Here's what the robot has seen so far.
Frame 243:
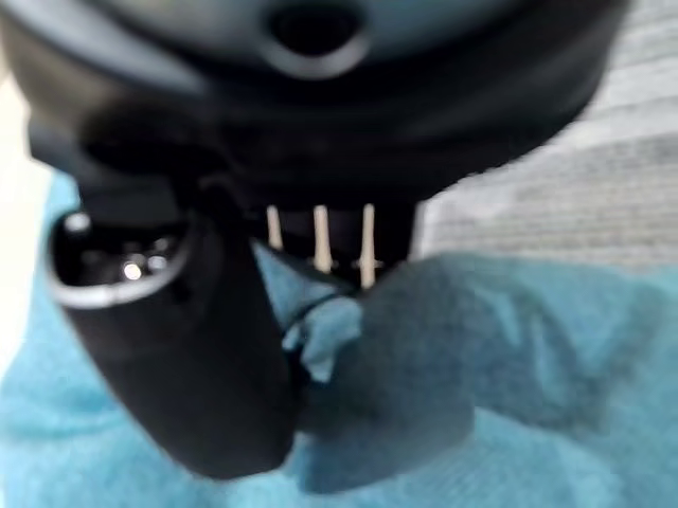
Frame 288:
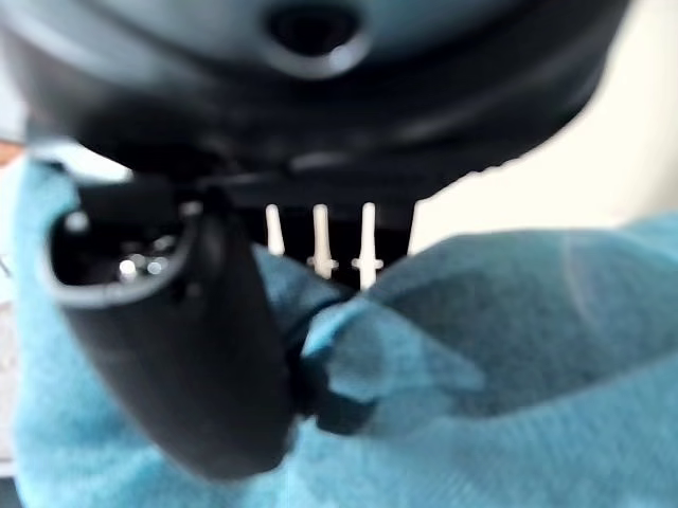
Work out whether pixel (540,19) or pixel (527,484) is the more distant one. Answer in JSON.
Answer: {"estimate": "pixel (527,484)"}
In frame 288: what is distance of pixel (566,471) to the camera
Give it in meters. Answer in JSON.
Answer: {"estimate_m": 0.087}
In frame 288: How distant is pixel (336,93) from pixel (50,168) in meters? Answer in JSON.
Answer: {"estimate_m": 0.095}
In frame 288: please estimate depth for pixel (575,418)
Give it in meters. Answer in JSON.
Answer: {"estimate_m": 0.091}
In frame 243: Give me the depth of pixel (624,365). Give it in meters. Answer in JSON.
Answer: {"estimate_m": 0.098}
